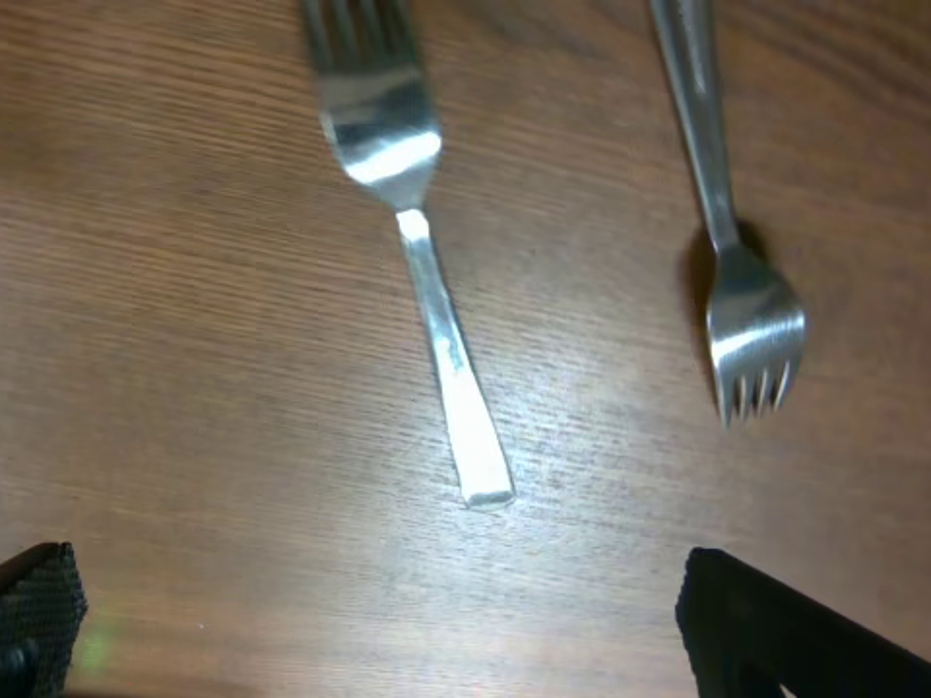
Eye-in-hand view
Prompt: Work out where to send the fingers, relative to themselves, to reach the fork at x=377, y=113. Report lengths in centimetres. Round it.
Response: Right 0 cm; up 6 cm; forward 10 cm

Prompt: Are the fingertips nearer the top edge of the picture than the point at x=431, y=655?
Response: Yes

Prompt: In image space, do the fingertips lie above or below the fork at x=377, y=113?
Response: Below

